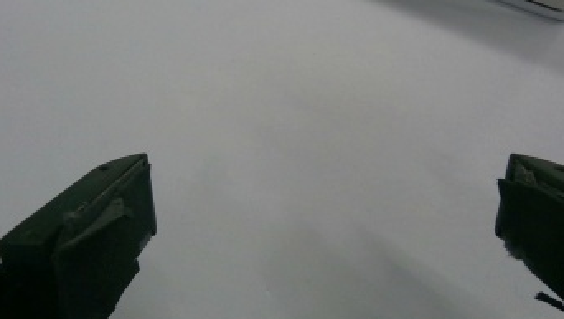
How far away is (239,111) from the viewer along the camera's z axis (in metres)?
0.177

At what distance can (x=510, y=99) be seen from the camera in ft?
0.552

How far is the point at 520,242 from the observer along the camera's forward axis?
0.082m

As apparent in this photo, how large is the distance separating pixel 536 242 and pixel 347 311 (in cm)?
6.7

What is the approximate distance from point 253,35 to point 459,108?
0.390 ft

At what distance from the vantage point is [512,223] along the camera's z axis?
8.4 cm

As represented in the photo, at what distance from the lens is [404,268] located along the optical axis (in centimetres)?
13.1

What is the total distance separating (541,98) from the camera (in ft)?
0.548

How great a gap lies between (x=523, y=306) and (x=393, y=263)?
4.5 cm

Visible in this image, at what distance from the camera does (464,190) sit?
145 millimetres

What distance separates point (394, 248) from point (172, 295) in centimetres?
8.4

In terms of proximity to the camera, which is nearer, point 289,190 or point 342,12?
point 289,190

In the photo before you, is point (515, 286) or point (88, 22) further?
point (88, 22)

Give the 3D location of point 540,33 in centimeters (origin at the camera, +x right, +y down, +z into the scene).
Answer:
(14.3, -7.0, 19.0)

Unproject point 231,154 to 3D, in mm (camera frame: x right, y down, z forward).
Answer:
(-23, -2, 163)

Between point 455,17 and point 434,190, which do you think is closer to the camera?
point 434,190

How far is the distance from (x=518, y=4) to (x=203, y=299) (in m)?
0.227

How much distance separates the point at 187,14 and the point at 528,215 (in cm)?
21.1

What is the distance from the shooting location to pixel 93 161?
16.7cm

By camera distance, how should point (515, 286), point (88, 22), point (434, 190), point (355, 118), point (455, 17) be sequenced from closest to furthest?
1. point (515, 286)
2. point (434, 190)
3. point (355, 118)
4. point (455, 17)
5. point (88, 22)

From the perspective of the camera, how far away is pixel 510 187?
8.3 centimetres

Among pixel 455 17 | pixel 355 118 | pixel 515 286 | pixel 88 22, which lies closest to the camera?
pixel 515 286

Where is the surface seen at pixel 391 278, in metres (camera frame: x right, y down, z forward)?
(0.040, 0.043, 0.129)
